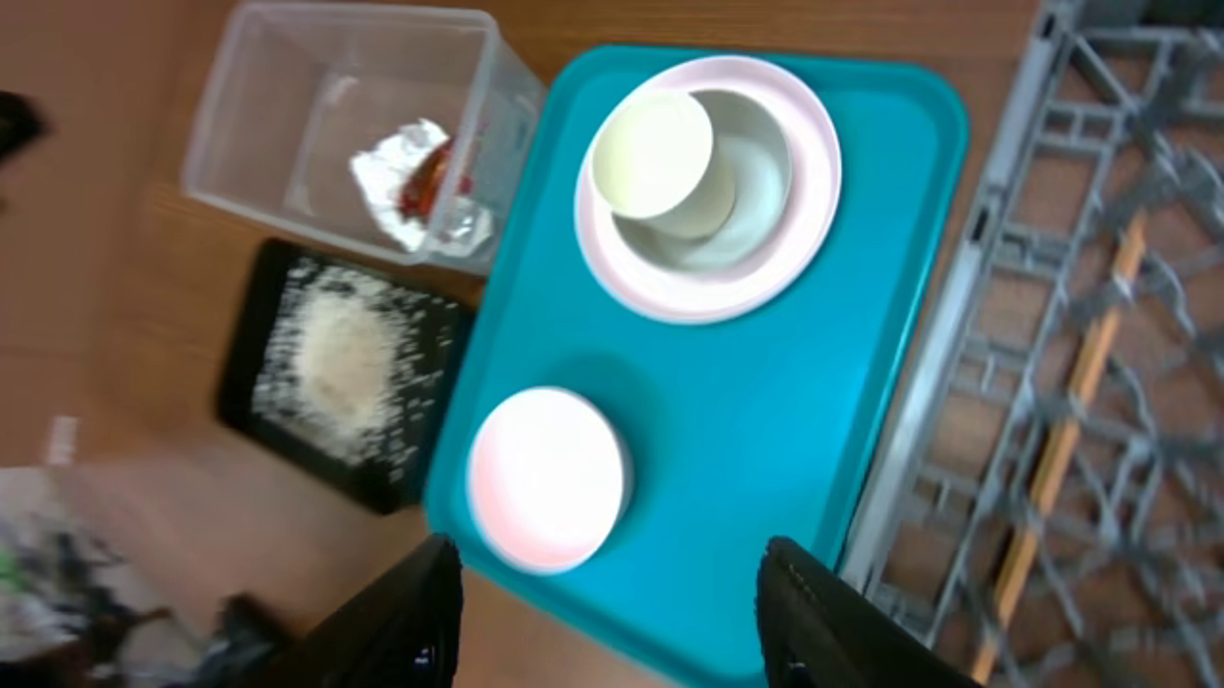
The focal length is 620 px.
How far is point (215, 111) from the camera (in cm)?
56.3
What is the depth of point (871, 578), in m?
0.298
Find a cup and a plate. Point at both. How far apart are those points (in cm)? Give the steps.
Cup: pixel (653, 155), depth ≈ 36.1 cm
Plate: pixel (549, 476), depth ≈ 41.8 cm
Offset across the image ≈ 21.0 cm
Depth offset = 41.8 - 36.1 = 5.7 cm
Distance = √(offset across the image² + depth offset²) = √(21.0² + 5.7²) = 21.8 cm
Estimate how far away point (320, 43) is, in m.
0.574
